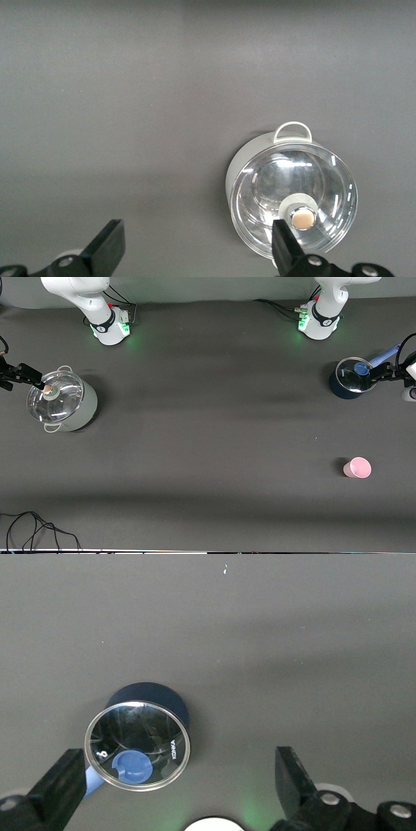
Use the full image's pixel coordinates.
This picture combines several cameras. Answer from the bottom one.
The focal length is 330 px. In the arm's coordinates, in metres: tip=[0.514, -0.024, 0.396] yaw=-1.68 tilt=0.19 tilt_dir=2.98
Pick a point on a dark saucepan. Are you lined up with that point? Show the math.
Dark saucepan: at (138, 745)
Where the gripper would land: (197, 618)
Error right in the image ≈ -0.099 m
Error up in the image ≈ -0.195 m
Image right, in the arm's axes = (cos(yaw), sin(yaw)) = (cos(-1.68), sin(-1.68)) = (-0.109, -0.994)
Image up, in the arm's axes = (-sin(yaw), cos(yaw)) = (0.994, -0.109)
Move = error right × image right + error up × image up = -0.099 × (-0.109, -0.994) + (-0.195) × (0.994, -0.109) = (-0.183, 0.120) m
Goal = tip + move = (0.514, -0.024) + (-0.183, 0.120) = (0.331, 0.096) m
Length of the move = √((-0.183)² + 0.120²) = 0.219 m
Lined up (within 0.02 m)? 0.219 ≥ 0.02, so no
